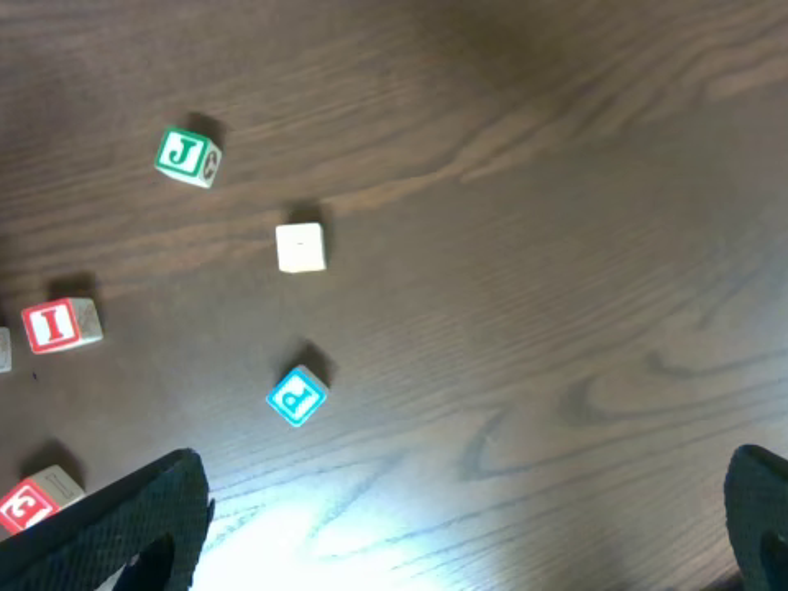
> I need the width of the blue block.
1.3in
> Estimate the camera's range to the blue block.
14.4in
